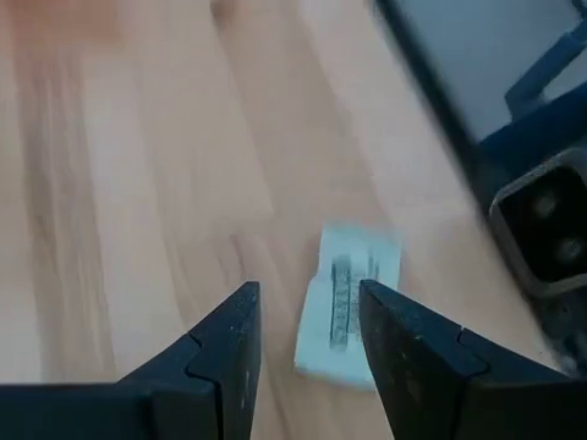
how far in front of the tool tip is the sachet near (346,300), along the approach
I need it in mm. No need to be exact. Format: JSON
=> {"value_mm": 39}
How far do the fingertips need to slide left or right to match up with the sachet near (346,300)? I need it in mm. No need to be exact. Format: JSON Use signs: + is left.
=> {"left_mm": -19}
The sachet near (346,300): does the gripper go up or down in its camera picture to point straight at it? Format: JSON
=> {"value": "down"}
